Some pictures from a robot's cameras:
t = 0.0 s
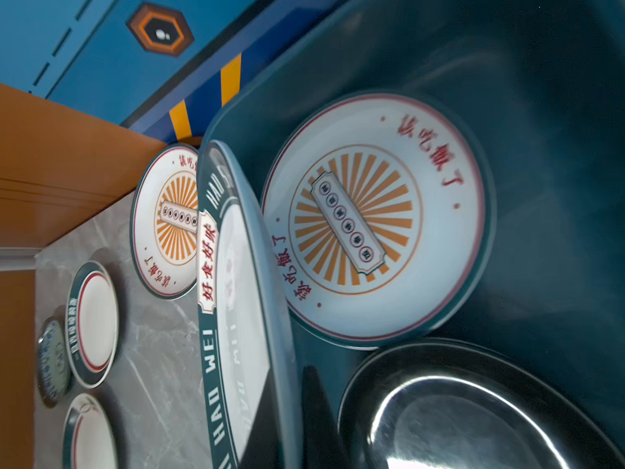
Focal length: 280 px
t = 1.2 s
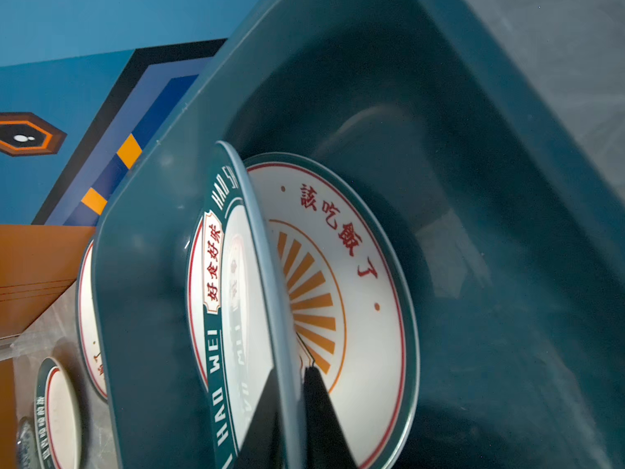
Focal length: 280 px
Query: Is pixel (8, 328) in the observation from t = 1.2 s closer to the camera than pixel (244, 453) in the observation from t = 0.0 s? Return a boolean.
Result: false
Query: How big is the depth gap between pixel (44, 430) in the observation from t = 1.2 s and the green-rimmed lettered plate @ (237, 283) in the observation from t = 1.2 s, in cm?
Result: 27.9
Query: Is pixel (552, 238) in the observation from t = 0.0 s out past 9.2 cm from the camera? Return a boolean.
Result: true
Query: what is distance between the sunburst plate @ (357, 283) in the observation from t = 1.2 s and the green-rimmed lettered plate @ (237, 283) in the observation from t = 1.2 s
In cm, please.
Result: 6.4
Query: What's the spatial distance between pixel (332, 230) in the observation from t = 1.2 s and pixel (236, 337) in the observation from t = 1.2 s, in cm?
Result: 7.9
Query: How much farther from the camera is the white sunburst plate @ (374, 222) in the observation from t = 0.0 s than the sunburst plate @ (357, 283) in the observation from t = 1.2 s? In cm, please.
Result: 6.7
